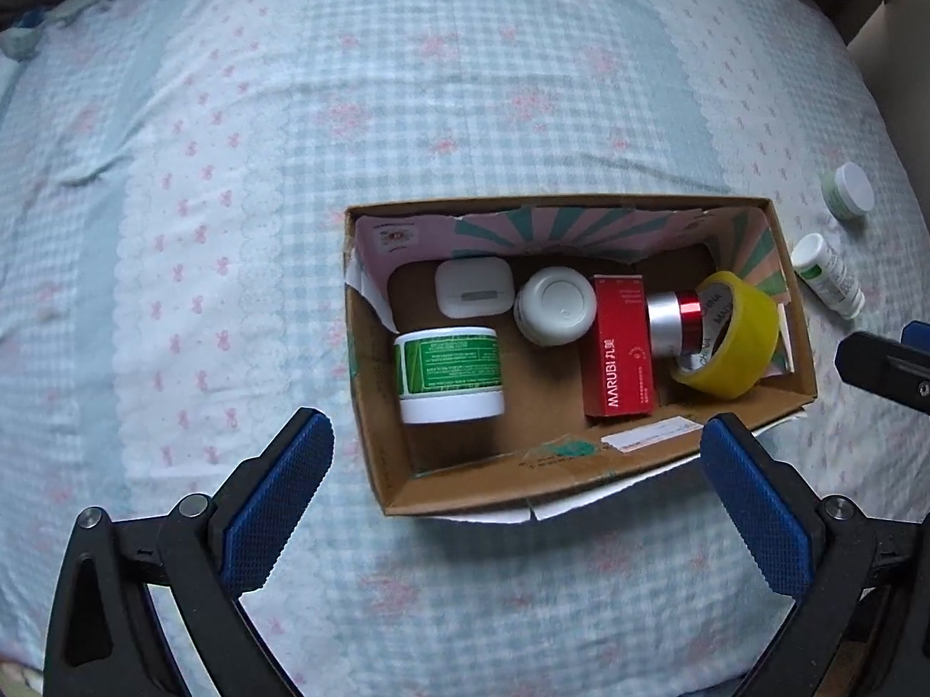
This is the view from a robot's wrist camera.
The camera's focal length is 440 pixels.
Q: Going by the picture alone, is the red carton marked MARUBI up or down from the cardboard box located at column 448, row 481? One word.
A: up
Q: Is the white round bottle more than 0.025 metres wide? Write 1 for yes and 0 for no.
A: 1
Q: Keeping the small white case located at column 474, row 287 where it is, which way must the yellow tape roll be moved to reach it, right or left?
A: left
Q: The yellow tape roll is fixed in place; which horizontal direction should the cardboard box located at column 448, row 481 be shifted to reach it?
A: right
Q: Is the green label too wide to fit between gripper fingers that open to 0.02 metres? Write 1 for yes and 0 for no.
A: 1
